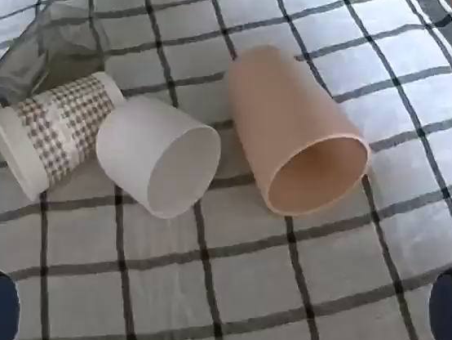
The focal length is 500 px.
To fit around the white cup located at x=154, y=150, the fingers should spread 8.5 cm.
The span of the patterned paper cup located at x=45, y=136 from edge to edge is 5.6 cm.
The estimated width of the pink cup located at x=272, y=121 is 6.6 cm.
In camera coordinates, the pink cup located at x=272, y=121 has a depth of 31.2 cm.
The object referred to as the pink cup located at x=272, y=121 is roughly 12.1 cm long.
